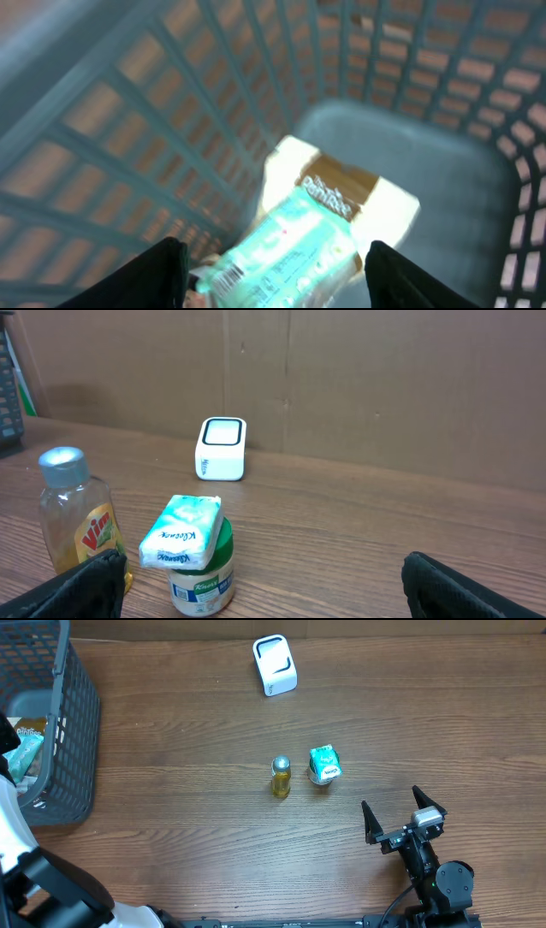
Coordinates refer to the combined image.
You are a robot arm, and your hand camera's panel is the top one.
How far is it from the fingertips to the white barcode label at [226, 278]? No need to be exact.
15 cm
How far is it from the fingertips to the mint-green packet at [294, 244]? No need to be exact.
14 cm
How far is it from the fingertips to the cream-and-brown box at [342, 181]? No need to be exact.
20 cm
